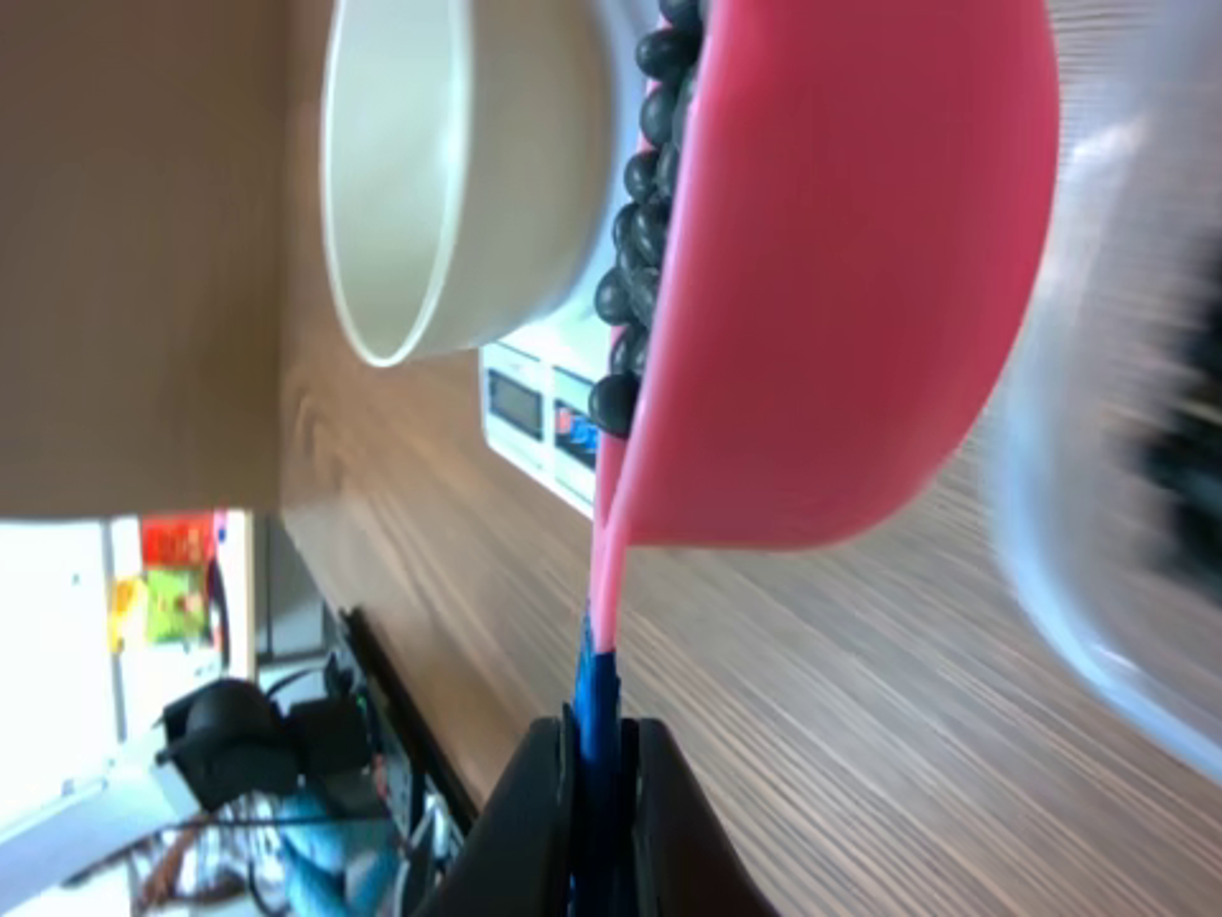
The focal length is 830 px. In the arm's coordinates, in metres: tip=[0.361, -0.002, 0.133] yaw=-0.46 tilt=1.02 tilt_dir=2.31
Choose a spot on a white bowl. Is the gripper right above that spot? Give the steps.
White bowl: pixel (467, 87)
Going straight down, the gripper lands at: (1182, 578)
Gap right in the image ≈ -0.148 m
Gap up in the image ≈ 0.122 m
Image right, in the arm's axes = (cos(yaw), sin(yaw)) = (cos(-0.46), sin(-0.46)) = (0.896, -0.444)
Image up, in the arm's axes = (-sin(yaw), cos(yaw)) = (0.444, 0.896)
Move = gap right × image right + gap up × image up = -0.148 × (0.896, -0.444) + 0.122 × (0.444, 0.896) = (-0.078, 0.175) m
Goal = tip + move = (0.361, -0.002) + (-0.078, 0.175) = (0.283, 0.173) m
Distance to move = √((-0.078)² + 0.175²) = 0.192 m
Lined up (within 0.02 m)? 0.192 ≥ 0.02, so no
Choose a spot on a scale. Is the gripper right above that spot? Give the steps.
Scale: pixel (546, 360)
Going straight down, the gripper lands at: (1182, 578)
Gap right in the image ≈ -0.253 m
Gap up in the image ≈ 0.045 m
Image right, in the arm's axes = (cos(yaw), sin(yaw)) = (cos(-0.46), sin(-0.46)) = (0.896, -0.444)
Image up, in the arm's axes = (-sin(yaw), cos(yaw)) = (0.444, 0.896)
Move = gap right × image right + gap up × image up = -0.253 × (0.896, -0.444) + 0.045 × (0.444, 0.896) = (-0.207, 0.153) m
Goal = tip + move = (0.361, -0.002) + (-0.207, 0.153) = (0.154, 0.151) m
Distance to move = √((-0.207)² + 0.153²) = 0.257 m
Lined up (within 0.02 m)? 0.257 ≥ 0.02, so no
